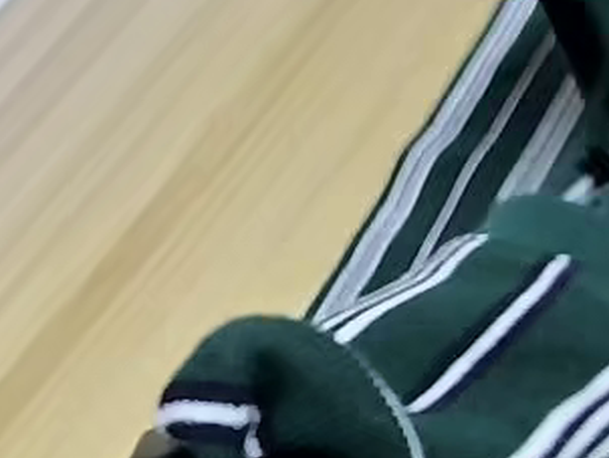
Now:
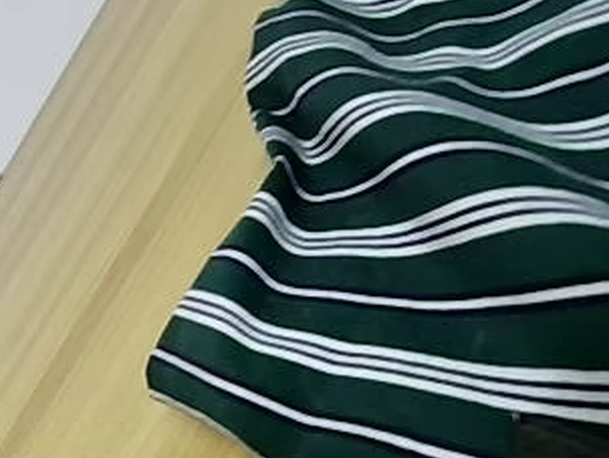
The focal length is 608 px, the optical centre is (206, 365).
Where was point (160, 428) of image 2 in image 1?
out of view
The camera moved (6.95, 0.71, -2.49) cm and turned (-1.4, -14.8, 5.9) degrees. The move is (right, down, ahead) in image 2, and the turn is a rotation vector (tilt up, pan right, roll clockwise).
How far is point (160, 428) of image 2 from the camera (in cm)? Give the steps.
In image 1: out of view, so can't triangulate
Estimated depth ≈ 22.2 cm
